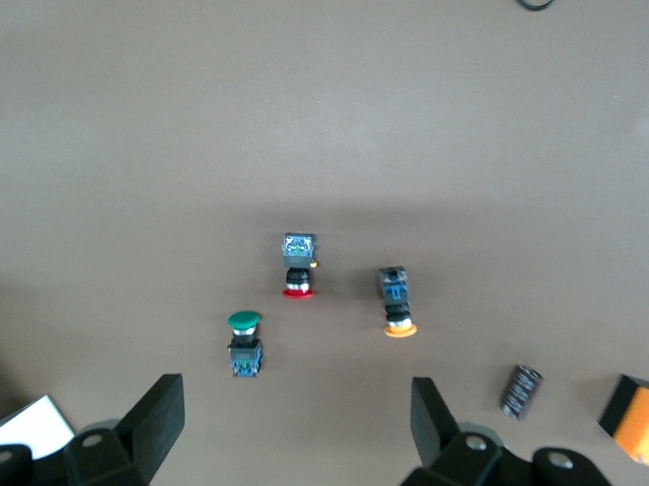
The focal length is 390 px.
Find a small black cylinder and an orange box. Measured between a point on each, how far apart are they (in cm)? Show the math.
Small black cylinder: pixel (520, 391), depth ≈ 48.7 cm
Orange box: pixel (631, 417), depth ≈ 47.1 cm
Gap across the image ≈ 12.8 cm
Depth gap = 48.7 − 47.1 = 1.6 cm
Distance = √(gap across the image² + depth gap²) = √(12.8² + 1.6²) = 12.9 cm
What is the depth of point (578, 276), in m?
0.48
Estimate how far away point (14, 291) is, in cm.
52.3
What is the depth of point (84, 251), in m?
0.51
